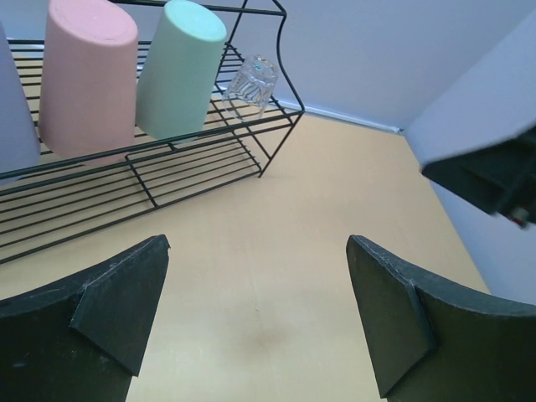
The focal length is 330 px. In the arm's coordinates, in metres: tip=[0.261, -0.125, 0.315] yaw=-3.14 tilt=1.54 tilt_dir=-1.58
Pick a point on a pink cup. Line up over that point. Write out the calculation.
Pink cup: at (88, 75)
Going straight down, the gripper lands at: (149, 368)
Gap right in the image ≈ -0.116 m
Gap up in the image ≈ 0.147 m
Image right, in the arm's axes = (cos(yaw), sin(yaw)) = (cos(-3.14), sin(-3.14)) = (-1.000, -0.002)
Image up, in the arm's axes = (-sin(yaw), cos(yaw)) = (0.002, -1.000)
Move = gap right · image right + gap up · image up = -0.116 · (-1.000, -0.002) + 0.147 · (0.002, -1.000) = (0.116, -0.147) m
Goal = tip + move = (0.261, -0.125) + (0.116, -0.147) = (0.377, -0.272) m
Length of the move = √(0.116² + (-0.147)²) = 0.187 m
Lined up before the move (within 0.02 m)? 0.187 ≥ 0.02, so no
